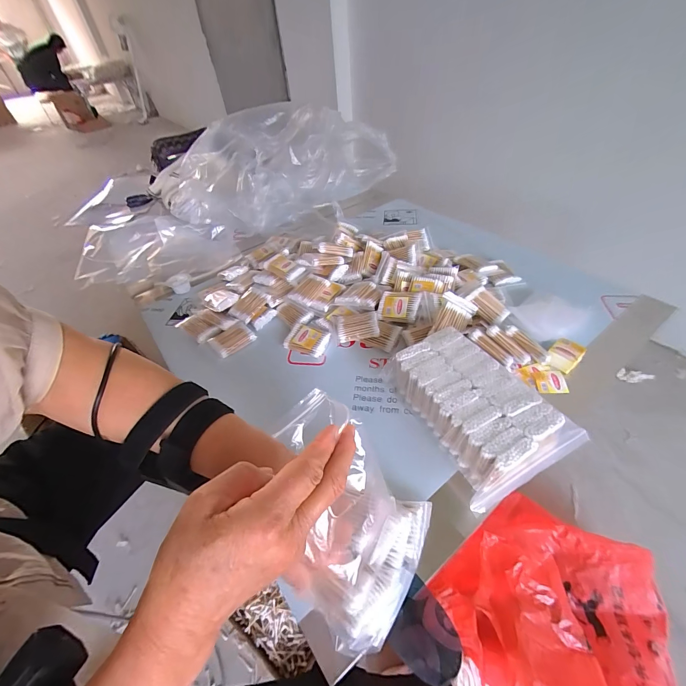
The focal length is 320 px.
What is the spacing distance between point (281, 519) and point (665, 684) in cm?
83.1

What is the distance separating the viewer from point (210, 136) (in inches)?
34.91

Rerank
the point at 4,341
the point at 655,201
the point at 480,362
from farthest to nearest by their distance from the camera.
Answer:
the point at 655,201
the point at 480,362
the point at 4,341

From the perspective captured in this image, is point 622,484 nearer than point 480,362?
No

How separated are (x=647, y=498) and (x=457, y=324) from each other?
73.5 centimetres

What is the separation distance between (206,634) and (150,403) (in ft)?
0.53

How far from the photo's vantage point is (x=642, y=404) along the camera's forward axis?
0.95m

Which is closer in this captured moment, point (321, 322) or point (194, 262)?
point (321, 322)

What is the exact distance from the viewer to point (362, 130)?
0.95 m

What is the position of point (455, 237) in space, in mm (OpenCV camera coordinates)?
(322, -302, 929)

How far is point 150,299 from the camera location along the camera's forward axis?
747mm

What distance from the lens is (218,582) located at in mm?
174

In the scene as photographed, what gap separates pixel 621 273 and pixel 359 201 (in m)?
1.03

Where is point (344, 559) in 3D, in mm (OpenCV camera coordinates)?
(1, 172, 257)

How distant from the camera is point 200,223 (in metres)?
0.89

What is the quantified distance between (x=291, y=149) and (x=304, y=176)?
0.08 metres

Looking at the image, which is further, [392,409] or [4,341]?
[392,409]

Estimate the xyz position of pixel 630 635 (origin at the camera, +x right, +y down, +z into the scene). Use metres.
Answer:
(0.525, 0.533, 0.592)

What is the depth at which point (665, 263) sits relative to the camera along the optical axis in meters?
1.21

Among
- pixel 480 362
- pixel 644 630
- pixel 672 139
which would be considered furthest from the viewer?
pixel 672 139

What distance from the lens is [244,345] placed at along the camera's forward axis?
1.994 feet

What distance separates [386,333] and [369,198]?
2.157ft

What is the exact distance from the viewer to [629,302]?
61.3 cm
